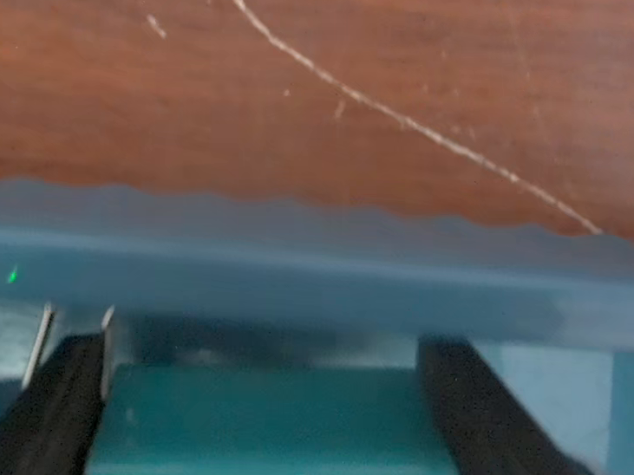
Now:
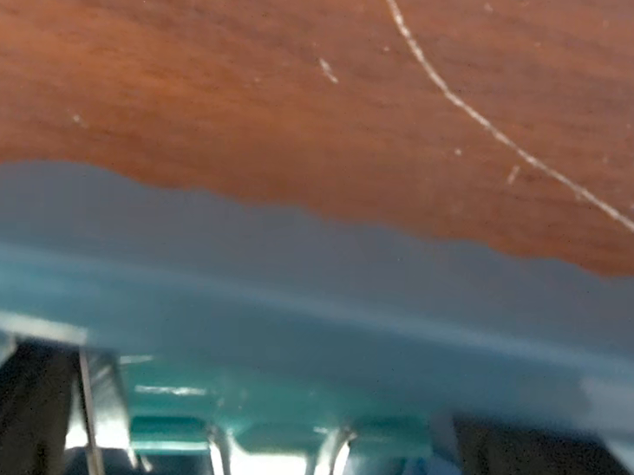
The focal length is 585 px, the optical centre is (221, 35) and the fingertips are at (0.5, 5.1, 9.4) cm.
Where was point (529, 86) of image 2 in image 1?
[347, 25]
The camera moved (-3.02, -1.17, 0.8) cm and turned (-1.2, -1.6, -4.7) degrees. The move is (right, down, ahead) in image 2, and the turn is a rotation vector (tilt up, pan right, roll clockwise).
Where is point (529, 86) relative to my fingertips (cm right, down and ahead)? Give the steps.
In image 1: (347, 25)
Lens distortion: small
Without the rotation = (347, 25) rotated by (1.2, 1.6, 4.7) degrees = (365, 24)
Parallax in x = 365 - 529 = -164 px
Pixels from centre = 365 - 221 = 144 px
Depth = (focal length * move right - pixels from centre * move ahead) / parallax = (585 * (-3.02) - 144 * 0.8) / (-164) = (-1766.7 - 115.2) / (-164) = -1881.9 / (-164) = 11.5 cm
Right of the camera = (x - centre x) * depth / focal length = (529 - 221) * 11.5 / 585 = 6.1 cm
Down from the camera = (y - centre y) * depth / focal length = (86 - 35) * 11.5 / 585 = 1.0 cm
Offset = (right, down, depth) - fingertips = (6.1, 1.0, 11.5) - (0.5, 5.1, 9.4) = (5.6, -4.1, 2.1) cm
Would the fingertips close on that exact spot? no
